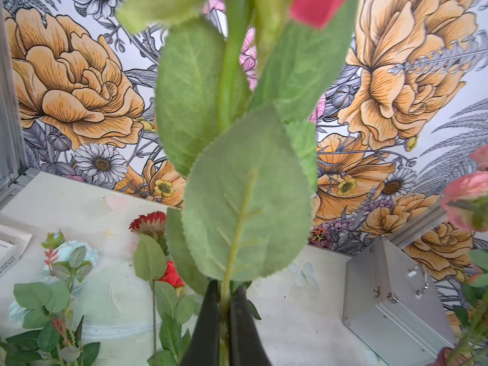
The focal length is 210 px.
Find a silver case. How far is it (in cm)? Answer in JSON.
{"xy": [401, 324], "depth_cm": 49.0}
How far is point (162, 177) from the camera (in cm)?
56.3
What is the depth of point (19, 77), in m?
0.384
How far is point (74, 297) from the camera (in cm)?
37.3
